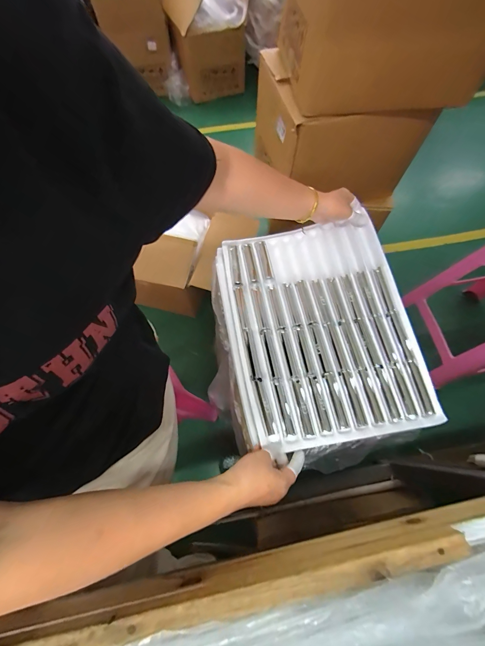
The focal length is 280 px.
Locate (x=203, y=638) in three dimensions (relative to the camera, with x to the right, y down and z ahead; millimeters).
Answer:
(-34, 274, 240)

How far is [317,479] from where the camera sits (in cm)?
80.9

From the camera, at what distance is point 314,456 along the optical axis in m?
0.520

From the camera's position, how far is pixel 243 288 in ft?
1.795

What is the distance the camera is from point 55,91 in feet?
0.562

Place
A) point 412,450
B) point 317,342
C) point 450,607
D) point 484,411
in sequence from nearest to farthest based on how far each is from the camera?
point 450,607 → point 317,342 → point 412,450 → point 484,411

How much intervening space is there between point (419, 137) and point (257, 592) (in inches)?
40.79

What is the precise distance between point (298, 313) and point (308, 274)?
9.7 cm

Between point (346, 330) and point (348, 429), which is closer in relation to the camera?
point (348, 429)

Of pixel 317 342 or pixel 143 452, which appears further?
pixel 317 342

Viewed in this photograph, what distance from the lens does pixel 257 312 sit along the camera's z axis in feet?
1.720

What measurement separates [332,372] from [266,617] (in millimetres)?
317

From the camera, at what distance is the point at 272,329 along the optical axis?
1.672ft

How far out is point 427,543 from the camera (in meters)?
0.273

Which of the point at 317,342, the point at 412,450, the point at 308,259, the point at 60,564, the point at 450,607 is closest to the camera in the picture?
the point at 60,564

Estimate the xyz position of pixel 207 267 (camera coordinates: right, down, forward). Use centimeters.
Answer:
(-12.7, -20.5, 101.3)

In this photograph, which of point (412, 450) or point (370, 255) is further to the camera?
point (412, 450)

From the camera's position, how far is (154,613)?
257 millimetres

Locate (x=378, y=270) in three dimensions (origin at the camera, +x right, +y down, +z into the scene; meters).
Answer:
(0.261, -0.101, 0.531)

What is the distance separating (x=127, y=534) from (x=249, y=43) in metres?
2.273

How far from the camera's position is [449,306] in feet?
3.921

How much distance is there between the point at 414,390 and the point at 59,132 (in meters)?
0.556

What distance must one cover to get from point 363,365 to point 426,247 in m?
1.085
